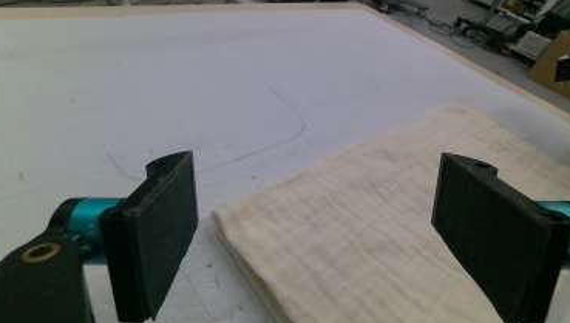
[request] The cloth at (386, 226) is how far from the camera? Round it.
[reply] 21 cm
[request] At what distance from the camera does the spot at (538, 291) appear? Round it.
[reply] 6 cm
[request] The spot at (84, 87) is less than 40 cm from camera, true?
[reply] yep
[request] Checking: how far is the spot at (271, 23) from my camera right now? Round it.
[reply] 41 cm
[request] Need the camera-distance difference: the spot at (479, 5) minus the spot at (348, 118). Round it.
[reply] 379 cm
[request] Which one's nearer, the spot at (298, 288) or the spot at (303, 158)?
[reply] the spot at (298, 288)
